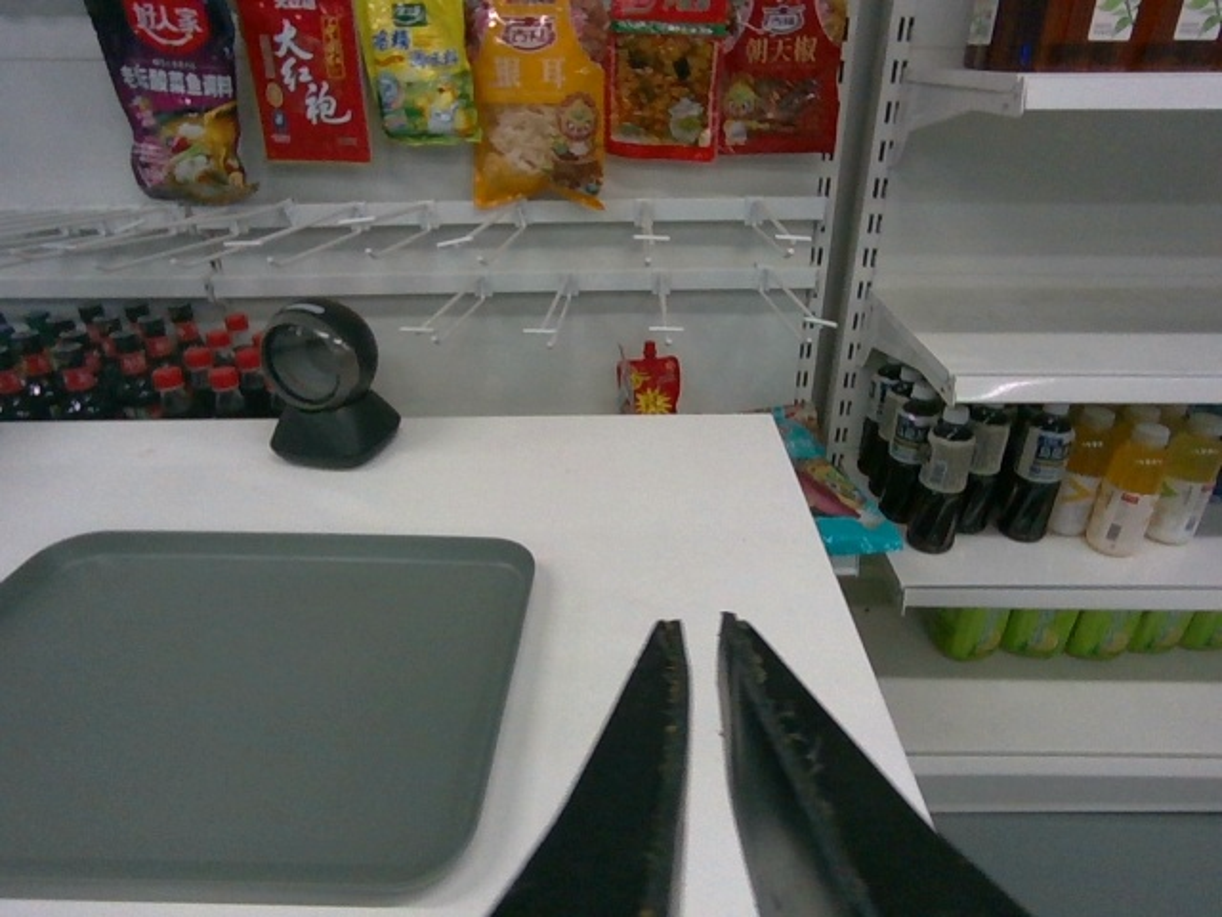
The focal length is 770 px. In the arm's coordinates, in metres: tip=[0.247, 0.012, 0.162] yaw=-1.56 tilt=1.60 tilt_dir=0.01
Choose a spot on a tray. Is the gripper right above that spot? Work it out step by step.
Tray: at (251, 709)
Where the gripper would land: below the image
Gap right in the image ≈ -0.218 m
Gap up in the image ≈ 0.226 m
Image right, in the arm's axes = (cos(yaw), sin(yaw)) = (cos(-1.56), sin(-1.56)) = (0.011, -1.000)
Image up, in the arm's axes = (-sin(yaw), cos(yaw)) = (1.000, 0.011)
Move = gap right · image right + gap up · image up = -0.218 · (0.011, -1.000) + 0.226 · (1.000, 0.011) = (0.224, 0.220) m
Goal = tip + move = (0.247, 0.012) + (0.224, 0.220) = (0.471, 0.232) m
Distance to move = √(0.224² + 0.220²) = 0.314 m
Lined up (within 0.02 m)? 0.314 ≥ 0.02, so no
